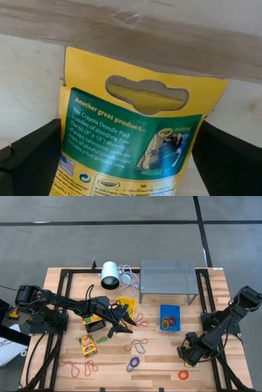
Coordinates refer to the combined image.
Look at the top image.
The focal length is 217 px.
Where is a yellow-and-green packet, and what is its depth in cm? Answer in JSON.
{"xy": [135, 136], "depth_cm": 8.4}
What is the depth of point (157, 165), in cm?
8.9
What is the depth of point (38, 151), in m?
0.076
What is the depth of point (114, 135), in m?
0.085
